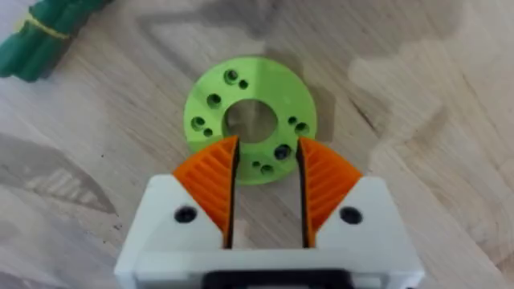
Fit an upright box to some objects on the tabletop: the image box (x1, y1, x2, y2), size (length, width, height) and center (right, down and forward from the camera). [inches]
green round disc: [184, 57, 317, 185]; [3.3, 3.1, 0.8]; [-0.1, -0.7, 7.9] in

